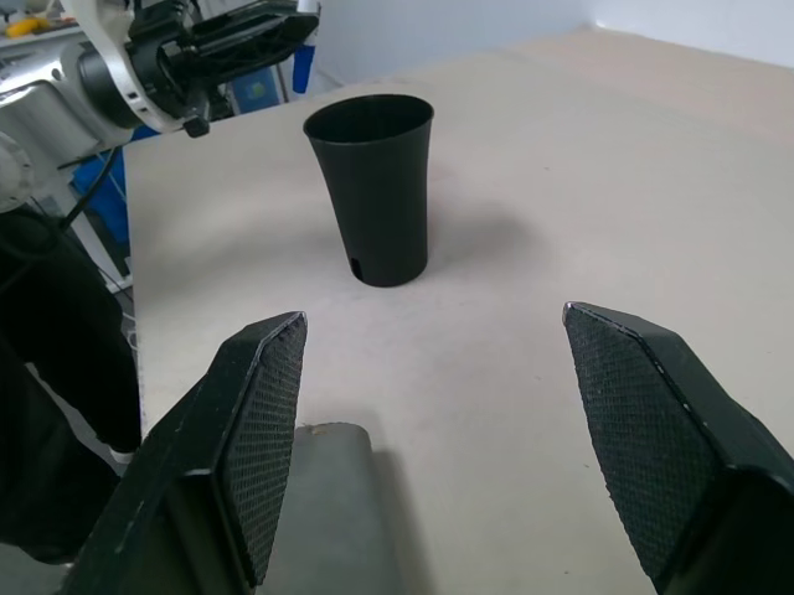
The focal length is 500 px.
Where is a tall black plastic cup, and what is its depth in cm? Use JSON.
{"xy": [387, 238], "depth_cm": 32.6}
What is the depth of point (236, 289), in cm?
37.5
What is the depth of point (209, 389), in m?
0.07
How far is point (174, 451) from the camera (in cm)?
6.1
